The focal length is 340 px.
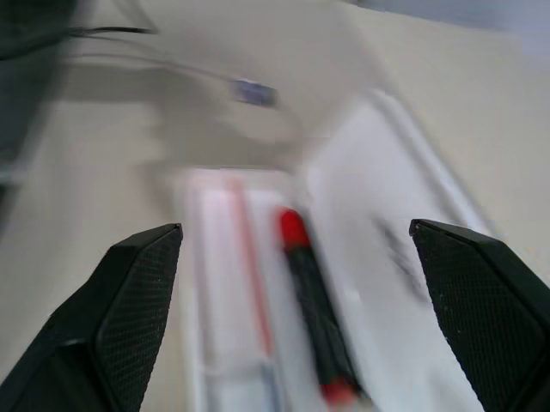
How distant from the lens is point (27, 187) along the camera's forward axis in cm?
21.8

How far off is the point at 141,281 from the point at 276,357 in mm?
130

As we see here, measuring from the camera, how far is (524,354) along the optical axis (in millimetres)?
58

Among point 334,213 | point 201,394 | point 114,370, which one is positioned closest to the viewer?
point 114,370

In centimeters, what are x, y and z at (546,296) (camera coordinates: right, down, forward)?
(5.0, 1.6, 6.1)

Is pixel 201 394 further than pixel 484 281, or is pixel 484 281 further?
pixel 201 394

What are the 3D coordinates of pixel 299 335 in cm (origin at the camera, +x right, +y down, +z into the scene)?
(1.6, 7.2, 18.9)

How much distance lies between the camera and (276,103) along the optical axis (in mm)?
333

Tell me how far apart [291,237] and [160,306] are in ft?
0.497

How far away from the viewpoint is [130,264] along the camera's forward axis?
6.8 cm

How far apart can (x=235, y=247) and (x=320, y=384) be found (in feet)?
0.302

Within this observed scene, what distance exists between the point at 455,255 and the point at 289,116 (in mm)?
266

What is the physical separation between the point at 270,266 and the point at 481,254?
152 mm

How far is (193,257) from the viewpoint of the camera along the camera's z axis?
204 mm

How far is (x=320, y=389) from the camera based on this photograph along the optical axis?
17.5 centimetres

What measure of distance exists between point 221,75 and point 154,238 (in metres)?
0.295

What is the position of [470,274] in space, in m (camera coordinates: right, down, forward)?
(0.044, 0.015, 0.074)

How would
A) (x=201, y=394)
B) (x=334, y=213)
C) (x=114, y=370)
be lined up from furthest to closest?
1. (x=334, y=213)
2. (x=201, y=394)
3. (x=114, y=370)

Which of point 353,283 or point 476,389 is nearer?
point 476,389

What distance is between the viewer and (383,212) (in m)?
0.188

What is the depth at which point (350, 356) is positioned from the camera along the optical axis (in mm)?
186

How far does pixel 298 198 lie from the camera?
0.256m
